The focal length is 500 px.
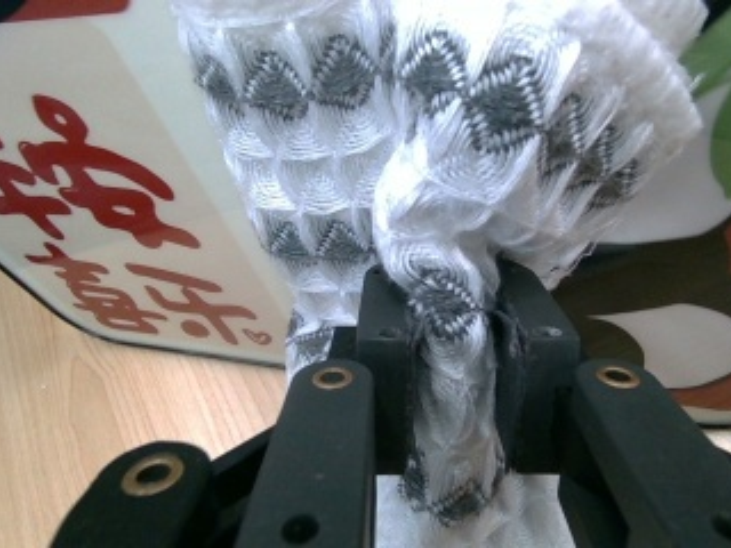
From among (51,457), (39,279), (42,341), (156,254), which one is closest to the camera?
(156,254)

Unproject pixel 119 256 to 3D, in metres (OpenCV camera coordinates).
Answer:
(-0.087, -0.006, 0.185)

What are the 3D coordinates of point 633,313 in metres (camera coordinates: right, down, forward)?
(0.065, 0.010, 0.115)

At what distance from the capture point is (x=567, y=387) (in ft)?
0.232

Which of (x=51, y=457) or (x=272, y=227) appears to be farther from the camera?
(x=51, y=457)

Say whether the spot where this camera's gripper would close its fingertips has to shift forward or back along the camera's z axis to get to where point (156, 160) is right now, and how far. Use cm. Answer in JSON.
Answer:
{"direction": "forward", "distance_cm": 2.5}

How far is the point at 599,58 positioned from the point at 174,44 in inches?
3.32

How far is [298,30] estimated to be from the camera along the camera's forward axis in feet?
0.237

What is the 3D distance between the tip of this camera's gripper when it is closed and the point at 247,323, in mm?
106

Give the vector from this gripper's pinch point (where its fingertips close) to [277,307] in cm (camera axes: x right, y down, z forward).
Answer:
(-4.9, 0.5, 6.8)

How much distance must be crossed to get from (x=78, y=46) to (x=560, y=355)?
0.119 m

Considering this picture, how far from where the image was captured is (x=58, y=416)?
0.258 m

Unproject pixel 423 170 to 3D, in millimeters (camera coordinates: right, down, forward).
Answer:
(9, -15, 71)

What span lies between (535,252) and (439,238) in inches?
0.75

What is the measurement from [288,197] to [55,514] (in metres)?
0.229

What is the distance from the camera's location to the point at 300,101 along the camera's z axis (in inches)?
3.11

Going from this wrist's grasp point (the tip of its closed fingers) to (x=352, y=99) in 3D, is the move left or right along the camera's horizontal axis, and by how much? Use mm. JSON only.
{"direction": "left", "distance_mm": 20}

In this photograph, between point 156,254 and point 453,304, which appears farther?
point 156,254

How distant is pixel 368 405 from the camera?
6.4 centimetres

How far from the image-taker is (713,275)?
0.108 metres

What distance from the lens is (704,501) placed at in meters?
0.046

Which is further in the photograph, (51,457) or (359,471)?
(51,457)

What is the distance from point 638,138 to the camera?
0.220ft

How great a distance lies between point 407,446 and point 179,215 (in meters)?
0.108

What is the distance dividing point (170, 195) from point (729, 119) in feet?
0.442

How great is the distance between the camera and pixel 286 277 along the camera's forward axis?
100 mm

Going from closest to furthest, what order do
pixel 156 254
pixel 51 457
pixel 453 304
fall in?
pixel 453 304 < pixel 156 254 < pixel 51 457
